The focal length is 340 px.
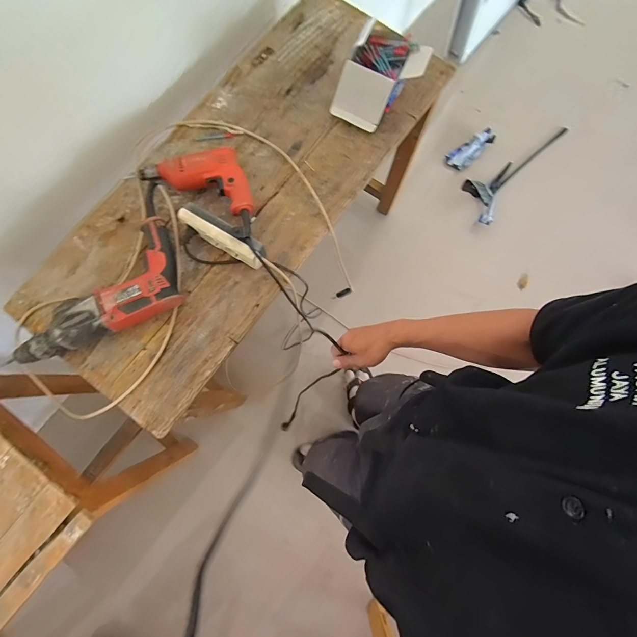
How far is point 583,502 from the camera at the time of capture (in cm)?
18.1

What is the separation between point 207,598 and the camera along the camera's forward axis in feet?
4.220

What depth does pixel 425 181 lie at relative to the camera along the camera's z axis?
1.590 m

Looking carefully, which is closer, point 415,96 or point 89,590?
point 415,96

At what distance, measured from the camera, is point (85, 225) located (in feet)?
2.436

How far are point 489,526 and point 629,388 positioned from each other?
127mm

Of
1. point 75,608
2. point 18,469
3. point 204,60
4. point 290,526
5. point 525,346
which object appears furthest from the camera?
point 75,608

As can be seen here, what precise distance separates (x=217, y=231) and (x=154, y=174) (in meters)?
0.212

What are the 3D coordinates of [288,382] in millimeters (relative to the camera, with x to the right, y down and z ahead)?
(-141, 300, 1565)

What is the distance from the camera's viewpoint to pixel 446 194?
1615 millimetres

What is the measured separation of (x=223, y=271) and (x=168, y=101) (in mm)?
756

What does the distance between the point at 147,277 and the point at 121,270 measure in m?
0.104

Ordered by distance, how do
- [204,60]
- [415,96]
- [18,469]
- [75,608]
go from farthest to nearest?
[75,608] → [204,60] → [415,96] → [18,469]

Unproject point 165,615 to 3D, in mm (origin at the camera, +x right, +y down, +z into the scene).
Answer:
(-554, 1074, 1217)

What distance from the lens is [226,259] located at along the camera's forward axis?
0.722 m

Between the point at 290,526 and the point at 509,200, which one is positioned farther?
the point at 509,200

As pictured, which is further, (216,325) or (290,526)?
(290,526)

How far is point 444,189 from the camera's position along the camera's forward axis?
1605mm

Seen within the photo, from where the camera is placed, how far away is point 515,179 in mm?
1559

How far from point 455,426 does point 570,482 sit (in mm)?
163

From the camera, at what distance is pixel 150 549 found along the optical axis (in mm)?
1254

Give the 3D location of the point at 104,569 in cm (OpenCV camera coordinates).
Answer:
(-75.5, 88.7, 118.8)

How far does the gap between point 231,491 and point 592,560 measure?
1403mm
